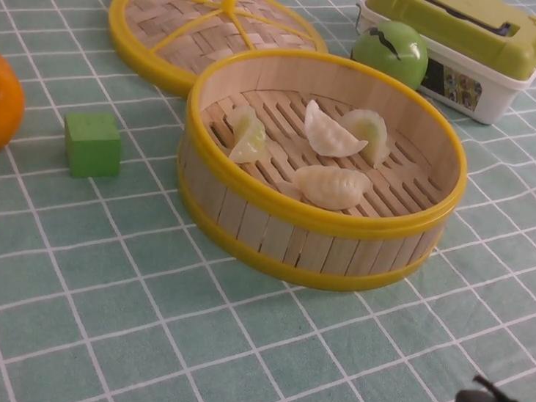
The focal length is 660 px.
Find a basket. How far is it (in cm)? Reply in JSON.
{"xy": [354, 248], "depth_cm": 44.9}
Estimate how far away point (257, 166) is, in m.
0.526
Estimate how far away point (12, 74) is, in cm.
47.4
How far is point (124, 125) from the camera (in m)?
0.564
